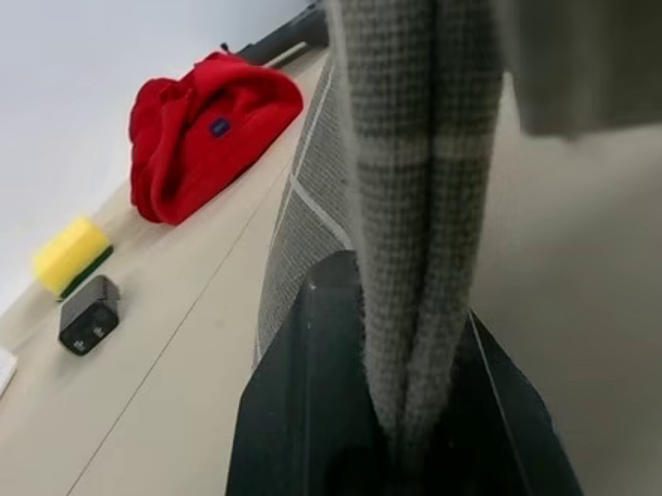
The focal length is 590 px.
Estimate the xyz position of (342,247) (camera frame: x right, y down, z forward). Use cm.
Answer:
(0.2, 0.0, 10.5)

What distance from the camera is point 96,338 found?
0.379 meters

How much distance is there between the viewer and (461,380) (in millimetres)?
63

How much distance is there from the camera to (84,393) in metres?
0.331

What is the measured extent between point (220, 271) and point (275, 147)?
15.1 centimetres

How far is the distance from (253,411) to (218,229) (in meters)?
0.340

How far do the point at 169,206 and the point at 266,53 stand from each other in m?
0.272

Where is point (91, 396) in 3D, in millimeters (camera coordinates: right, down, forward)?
(-130, 81, 318)

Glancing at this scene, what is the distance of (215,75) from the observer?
46.3 cm

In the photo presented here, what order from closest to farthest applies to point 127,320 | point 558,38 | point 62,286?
point 558,38
point 127,320
point 62,286

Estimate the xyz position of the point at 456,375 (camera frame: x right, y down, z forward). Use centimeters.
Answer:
(1.3, 1.4, 6.3)

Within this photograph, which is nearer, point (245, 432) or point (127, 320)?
point (245, 432)

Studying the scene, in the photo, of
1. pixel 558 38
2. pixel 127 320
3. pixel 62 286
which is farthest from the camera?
pixel 62 286

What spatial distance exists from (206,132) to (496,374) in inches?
16.37

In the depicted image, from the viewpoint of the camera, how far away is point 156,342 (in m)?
0.317

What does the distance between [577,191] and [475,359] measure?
0.397 feet

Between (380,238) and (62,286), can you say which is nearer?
(380,238)

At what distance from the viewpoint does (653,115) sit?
7.2 centimetres

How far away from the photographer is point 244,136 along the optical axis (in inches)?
17.57

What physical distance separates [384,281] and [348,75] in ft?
0.068

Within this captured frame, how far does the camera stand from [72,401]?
0.335m

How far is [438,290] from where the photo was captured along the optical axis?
0.185 feet
